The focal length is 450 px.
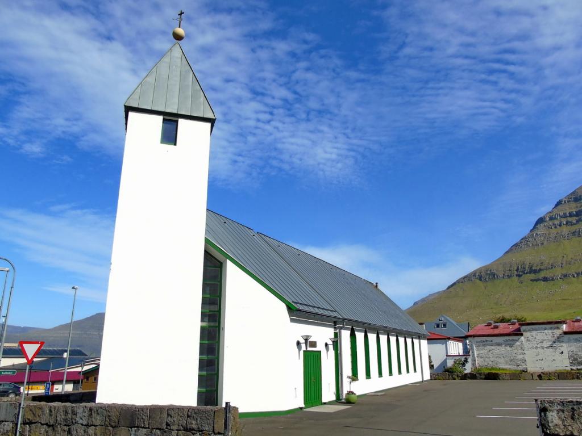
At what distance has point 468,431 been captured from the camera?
12164 mm

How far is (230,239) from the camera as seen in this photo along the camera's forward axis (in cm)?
1992

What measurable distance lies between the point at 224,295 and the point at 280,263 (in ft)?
23.1

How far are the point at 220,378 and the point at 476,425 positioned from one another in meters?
8.32

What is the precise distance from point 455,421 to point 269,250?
12886 mm

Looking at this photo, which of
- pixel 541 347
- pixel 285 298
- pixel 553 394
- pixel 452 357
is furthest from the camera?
pixel 452 357

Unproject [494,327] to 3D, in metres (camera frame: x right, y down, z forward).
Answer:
(19.06, 10.32, 41.78)

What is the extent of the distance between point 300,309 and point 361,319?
8.46 meters

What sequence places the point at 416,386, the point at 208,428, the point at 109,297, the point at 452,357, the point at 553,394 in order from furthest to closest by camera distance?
the point at 452,357 → the point at 416,386 → the point at 553,394 → the point at 109,297 → the point at 208,428

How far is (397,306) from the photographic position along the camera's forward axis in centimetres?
4191

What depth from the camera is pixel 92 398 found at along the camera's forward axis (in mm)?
17375

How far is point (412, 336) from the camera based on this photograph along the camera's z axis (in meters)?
37.0

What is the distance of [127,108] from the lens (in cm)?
1552

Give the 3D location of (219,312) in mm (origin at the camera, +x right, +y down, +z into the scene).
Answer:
(-2644, 3480, 16375)

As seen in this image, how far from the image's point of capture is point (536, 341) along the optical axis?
38188 millimetres

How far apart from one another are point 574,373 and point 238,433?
3182 cm

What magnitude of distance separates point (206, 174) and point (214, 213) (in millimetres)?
5925

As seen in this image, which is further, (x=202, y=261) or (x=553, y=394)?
(x=553, y=394)

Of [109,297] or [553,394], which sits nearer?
[109,297]

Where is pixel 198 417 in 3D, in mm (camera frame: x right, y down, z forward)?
(-1920, 4129, 9203)

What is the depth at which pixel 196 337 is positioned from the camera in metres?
14.1

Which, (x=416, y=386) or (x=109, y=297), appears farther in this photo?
(x=416, y=386)

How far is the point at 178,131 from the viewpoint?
51.7 ft
